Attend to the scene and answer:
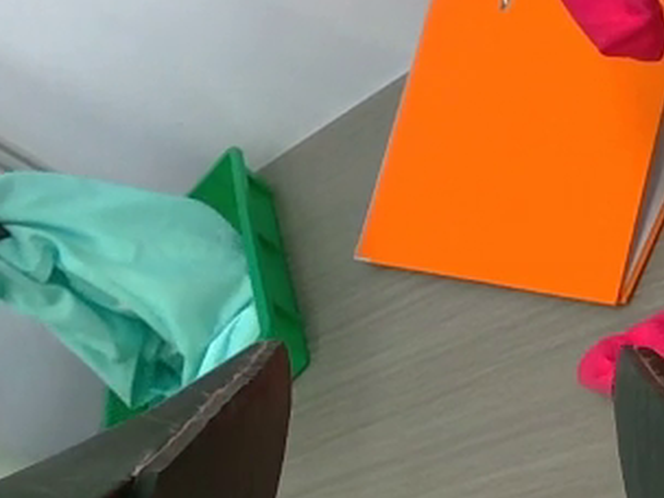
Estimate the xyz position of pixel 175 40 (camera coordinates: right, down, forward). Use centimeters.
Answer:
(-16.8, -22.9, 97.8)

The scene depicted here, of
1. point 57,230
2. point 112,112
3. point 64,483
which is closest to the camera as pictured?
point 64,483

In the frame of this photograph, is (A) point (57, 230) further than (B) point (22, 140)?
No

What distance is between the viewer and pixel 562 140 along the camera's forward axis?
61.7 centimetres

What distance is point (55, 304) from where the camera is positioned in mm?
804

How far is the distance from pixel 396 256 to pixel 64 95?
52.6 cm

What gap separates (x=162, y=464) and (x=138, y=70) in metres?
0.977

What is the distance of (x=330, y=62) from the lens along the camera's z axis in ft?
3.170

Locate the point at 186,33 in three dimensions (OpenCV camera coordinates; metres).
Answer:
(-0.154, -0.234, 0.967)

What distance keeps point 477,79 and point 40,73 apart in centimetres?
56.7

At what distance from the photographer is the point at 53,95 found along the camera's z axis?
1.074 metres

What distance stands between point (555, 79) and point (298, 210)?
15.70 inches

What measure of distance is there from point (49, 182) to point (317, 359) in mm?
289

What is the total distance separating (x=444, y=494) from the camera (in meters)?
0.579

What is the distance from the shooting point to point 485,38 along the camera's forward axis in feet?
2.393

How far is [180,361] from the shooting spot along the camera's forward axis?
2.773 feet

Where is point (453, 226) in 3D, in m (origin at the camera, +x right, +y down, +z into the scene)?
(0.100, -0.019, 0.695)

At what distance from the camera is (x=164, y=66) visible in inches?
39.76

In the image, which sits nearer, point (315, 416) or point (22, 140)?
point (315, 416)

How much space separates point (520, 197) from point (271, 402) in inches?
20.69

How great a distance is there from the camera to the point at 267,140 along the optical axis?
1.080 metres

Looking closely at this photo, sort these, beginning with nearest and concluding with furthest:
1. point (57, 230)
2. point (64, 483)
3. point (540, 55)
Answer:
point (64, 483), point (540, 55), point (57, 230)

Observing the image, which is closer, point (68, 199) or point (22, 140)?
point (68, 199)
